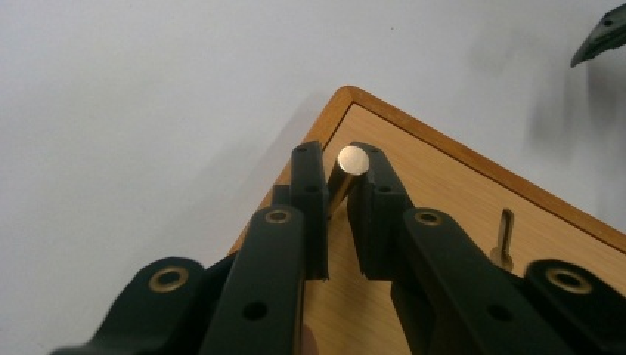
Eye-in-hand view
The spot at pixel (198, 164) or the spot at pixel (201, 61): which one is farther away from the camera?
the spot at pixel (201, 61)
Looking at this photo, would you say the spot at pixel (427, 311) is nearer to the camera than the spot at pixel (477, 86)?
yes
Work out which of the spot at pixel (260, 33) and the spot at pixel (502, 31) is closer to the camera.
the spot at pixel (260, 33)
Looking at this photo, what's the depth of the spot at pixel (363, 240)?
8.3 centimeters
